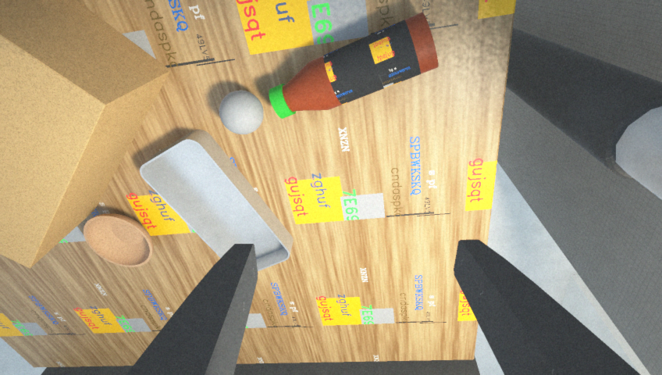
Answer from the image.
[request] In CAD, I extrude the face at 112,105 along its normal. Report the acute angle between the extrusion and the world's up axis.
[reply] roughly 90 deg
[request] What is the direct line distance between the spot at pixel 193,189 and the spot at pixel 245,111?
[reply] roughly 151 millimetres
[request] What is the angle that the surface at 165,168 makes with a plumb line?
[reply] roughly 90 deg
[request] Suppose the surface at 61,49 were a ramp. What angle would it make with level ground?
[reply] roughly 90 deg
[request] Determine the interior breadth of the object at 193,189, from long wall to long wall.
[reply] roughly 84 millimetres
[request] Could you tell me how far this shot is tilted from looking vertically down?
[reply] roughly 33 deg
